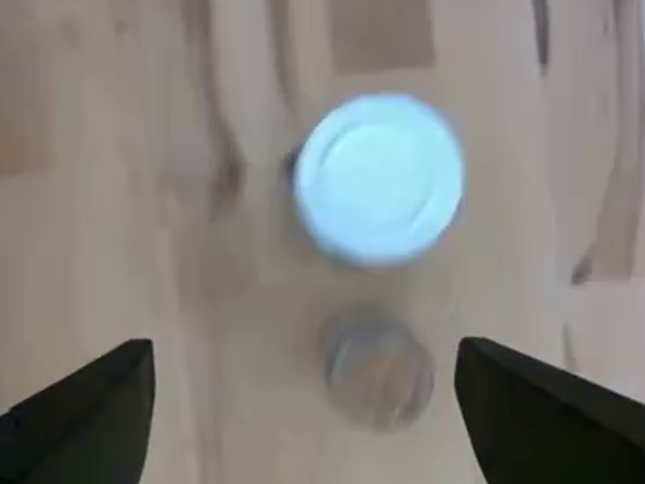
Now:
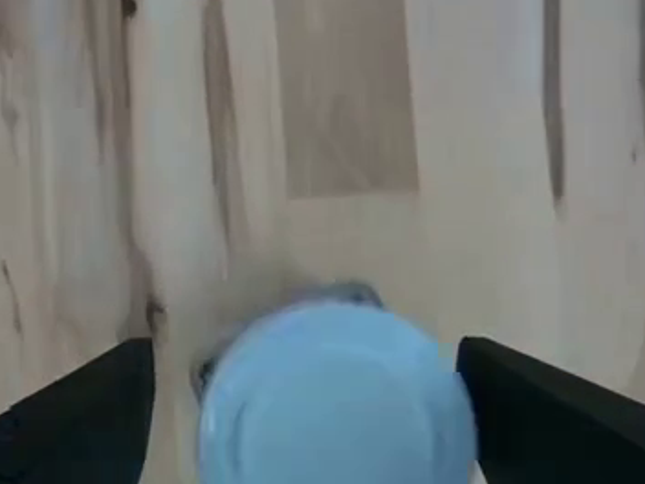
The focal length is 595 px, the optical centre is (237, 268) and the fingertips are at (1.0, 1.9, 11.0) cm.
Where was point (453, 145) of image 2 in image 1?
[461, 26]
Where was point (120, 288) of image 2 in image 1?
[209, 150]
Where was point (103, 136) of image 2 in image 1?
[190, 32]
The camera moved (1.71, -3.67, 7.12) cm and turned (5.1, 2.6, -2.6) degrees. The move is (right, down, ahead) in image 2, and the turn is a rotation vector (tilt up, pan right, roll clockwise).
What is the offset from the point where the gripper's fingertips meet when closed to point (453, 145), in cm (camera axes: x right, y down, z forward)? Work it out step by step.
In image 1: (461, 26)
Lens distortion: small
Corrected for the turn = (461, 26) rotated by (-5.1, -2.6, 2.6) degrees = (433, 98)
Shift in y = 98 − 145 = -47 px
Pixels from centre = 98 − 268 = -170 px
Depth = (focal length × move down − pixels from centre × move ahead) / shift = (595 × (-3.67) − (-170) × 7.12) / (-47) = (-2183.65 − (-1210.4)) / (-47) = -973.25 / (-47) = 20.7 cm
Right of the camera = (x − centre x) × depth / focal length = (453 − 237) × 20.7 / 595 = 7.5 cm
Down from the camera = (y − centre y) × depth / focal length = (145 − 268) × 20.7 / 595 = -4.3 cm
From the fingertips = (right, down, depth) − fingertips = (7.5, -4.3, 20.7) − (1.0, 1.9, 11.0) = (6.5, -6.2, 9.7) cm
Between the fingers? no
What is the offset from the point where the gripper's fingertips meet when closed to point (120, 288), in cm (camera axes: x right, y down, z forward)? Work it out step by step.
In image 1: (209, 150)
Lens distortion: small
Corrected for the turn = (209, 150) rotated by (-5.1, -2.6, 2.6) degrees = (187, 202)
Shift in y = 202 − 288 = -86 px
Pixels from centre = 202 − 268 = -66 px
Depth = (focal length × move down − pixels from centre × move ahead) / shift = (595 × (-3.67) − (-66) × 7.12) / (-86) = (-2183.65 − (-469.92)) / (-86) = -1713.73 / (-86) = 19.9 cm
Right of the camera = (x − centre x) × depth / focal length = (120 − 237) × 19.9 / 595 = -3.9 cm
Down from the camera = (y − centre y) × depth / focal length = (288 − 268) × 19.9 / 595 = 0.7 cm
From the fingertips = (right, down, depth) − fingertips = (-3.9, 0.7, 19.9) − (1.0, 1.9, 11.0) = (-4.9, -1.2, 8.9) cm
Between the fingers? no
